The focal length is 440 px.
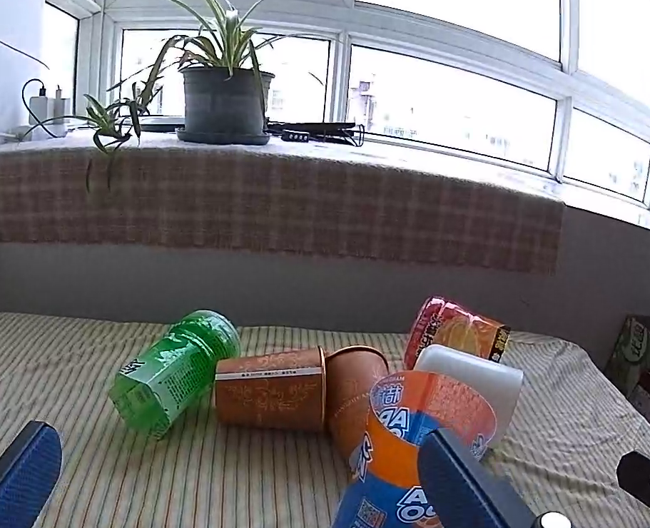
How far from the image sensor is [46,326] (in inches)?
16.64

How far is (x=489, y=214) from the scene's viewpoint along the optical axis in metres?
0.64

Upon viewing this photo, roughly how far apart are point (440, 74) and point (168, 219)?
1.15 m

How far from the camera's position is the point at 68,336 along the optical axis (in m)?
0.41

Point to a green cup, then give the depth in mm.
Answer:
[173, 375], 310 mm

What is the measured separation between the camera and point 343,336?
0.52m

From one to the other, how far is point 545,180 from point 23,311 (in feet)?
5.33

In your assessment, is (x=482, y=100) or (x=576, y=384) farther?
(x=482, y=100)

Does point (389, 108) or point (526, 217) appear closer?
point (526, 217)

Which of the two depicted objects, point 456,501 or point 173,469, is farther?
point 173,469

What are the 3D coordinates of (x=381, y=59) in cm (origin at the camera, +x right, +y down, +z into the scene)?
(20.2, -64.5, 128.8)

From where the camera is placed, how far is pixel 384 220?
606mm

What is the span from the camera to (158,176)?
52.4 centimetres

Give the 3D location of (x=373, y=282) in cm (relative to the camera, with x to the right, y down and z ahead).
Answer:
(7.0, 2.5, 62.8)

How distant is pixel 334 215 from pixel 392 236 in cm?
8.9

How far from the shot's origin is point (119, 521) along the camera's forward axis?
0.736 ft

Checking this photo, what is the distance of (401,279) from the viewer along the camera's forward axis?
0.64 m

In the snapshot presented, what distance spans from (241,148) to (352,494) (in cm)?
45.6
